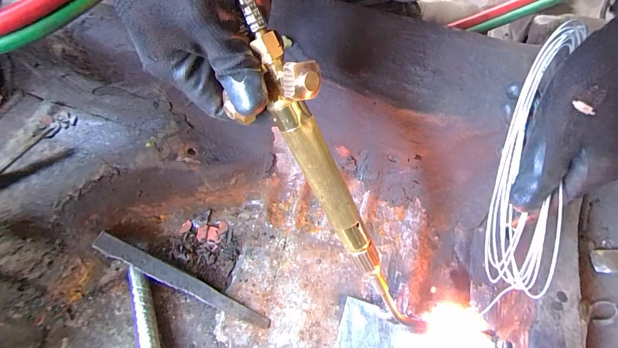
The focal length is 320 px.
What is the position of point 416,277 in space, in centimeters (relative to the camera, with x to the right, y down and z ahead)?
(13.3, 12.8, 40.1)

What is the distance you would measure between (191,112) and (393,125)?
10.00 inches

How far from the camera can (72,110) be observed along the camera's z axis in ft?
1.434

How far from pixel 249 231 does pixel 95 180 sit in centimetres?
20.0

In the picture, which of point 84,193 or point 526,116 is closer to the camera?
point 526,116

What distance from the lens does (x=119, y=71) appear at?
0.403 m

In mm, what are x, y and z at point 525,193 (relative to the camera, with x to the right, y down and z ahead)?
(165, 15, 246)

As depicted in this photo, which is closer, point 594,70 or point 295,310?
point 594,70

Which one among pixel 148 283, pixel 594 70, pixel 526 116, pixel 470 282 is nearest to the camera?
pixel 594 70

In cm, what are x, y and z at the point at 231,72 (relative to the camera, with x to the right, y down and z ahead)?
(-4.7, -6.2, 19.7)

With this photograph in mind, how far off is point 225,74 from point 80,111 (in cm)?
35.0

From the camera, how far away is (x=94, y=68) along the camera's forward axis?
0.411 meters

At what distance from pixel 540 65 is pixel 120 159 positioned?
455 mm

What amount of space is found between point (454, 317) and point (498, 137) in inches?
8.11

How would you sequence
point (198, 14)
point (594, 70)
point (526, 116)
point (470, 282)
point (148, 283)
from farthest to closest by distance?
1. point (148, 283)
2. point (470, 282)
3. point (526, 116)
4. point (594, 70)
5. point (198, 14)

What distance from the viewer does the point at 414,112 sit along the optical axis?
34.3 cm

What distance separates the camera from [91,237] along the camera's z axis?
0.412 m

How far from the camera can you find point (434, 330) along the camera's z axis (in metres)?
0.374

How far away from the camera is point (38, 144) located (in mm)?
408

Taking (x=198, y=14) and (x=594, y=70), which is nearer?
(x=198, y=14)

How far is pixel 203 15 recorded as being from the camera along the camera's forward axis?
17.3 cm

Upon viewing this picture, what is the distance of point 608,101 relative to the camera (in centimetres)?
20.3

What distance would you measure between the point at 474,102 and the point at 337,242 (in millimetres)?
236
